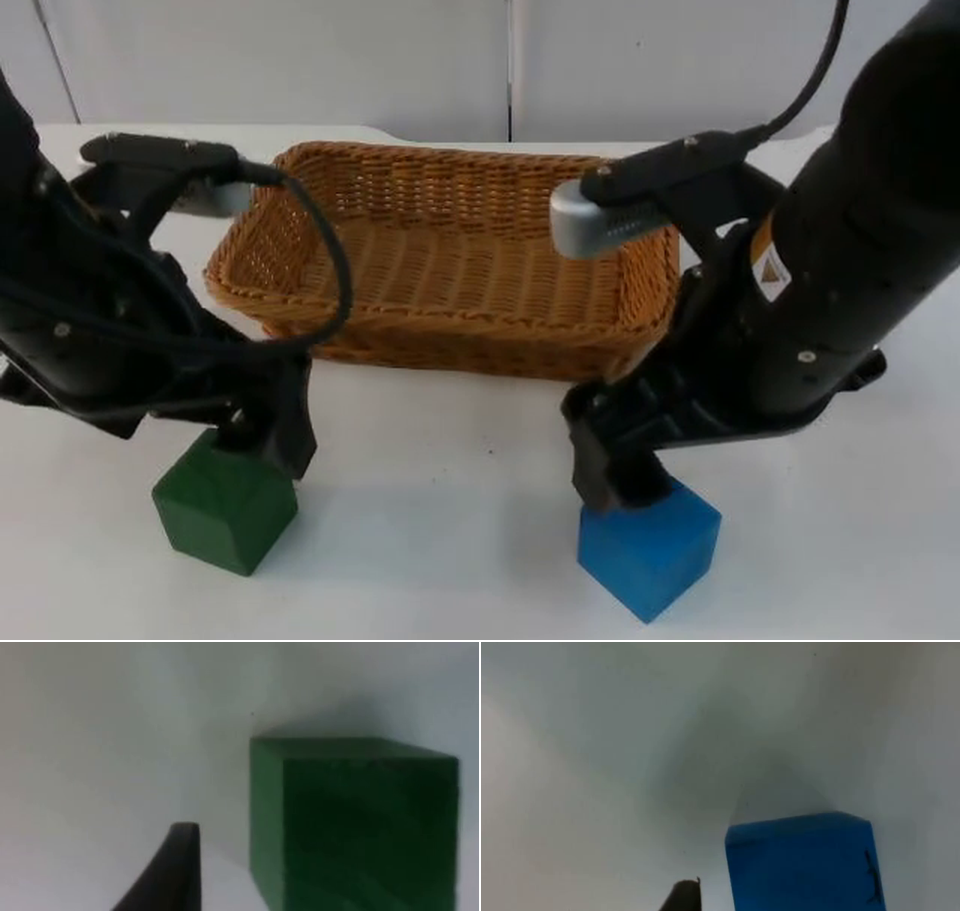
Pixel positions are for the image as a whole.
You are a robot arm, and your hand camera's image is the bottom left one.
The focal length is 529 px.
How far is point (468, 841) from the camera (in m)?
0.20
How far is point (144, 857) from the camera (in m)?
0.19
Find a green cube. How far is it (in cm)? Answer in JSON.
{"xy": [355, 821], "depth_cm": 14.1}
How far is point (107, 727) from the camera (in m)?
0.18
